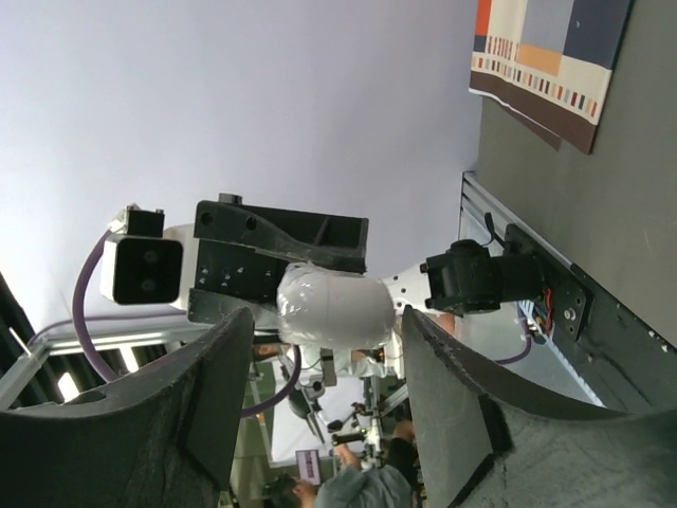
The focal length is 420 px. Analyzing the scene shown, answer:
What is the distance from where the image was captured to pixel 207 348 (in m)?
0.10

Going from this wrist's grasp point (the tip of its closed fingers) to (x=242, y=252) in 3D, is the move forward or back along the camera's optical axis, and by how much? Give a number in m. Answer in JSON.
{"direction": "forward", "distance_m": 0.099}

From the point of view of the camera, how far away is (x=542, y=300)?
1.757 ft

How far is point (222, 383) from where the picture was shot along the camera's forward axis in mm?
104

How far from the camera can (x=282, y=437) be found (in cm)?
340.8

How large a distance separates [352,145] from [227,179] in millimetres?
236

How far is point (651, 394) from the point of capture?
37.6 cm

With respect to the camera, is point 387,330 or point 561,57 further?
point 561,57

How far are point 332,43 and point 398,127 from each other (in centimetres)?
17.7

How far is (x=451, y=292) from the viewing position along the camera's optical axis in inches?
19.98

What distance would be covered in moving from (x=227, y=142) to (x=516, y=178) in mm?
479

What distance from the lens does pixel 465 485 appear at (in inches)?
3.06

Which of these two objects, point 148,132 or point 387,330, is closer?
point 387,330

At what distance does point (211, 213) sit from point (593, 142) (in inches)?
15.50

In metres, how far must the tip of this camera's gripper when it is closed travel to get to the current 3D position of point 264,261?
0.11

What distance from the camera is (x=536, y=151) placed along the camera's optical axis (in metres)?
0.53

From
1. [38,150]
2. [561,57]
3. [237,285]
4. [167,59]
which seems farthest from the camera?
[38,150]

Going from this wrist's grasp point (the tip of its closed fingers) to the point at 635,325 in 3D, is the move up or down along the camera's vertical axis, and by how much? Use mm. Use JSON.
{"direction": "down", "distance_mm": 45}

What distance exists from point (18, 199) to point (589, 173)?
0.91 metres

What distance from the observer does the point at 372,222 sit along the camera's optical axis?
82.5cm

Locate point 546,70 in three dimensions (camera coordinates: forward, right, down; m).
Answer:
(0.484, 0.245, -0.221)

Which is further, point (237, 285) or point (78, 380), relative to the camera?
point (78, 380)

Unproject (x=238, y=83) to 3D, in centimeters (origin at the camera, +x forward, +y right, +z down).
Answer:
(68.3, -16.5, -28.9)

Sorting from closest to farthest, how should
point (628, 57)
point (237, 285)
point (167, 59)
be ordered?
point (237, 285)
point (628, 57)
point (167, 59)

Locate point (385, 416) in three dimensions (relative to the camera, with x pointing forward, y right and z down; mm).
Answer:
(2852, 326, 1096)

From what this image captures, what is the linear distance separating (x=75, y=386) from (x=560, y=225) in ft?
9.67

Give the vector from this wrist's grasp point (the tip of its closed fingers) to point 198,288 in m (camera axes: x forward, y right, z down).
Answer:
(0.101, -0.081, -0.002)
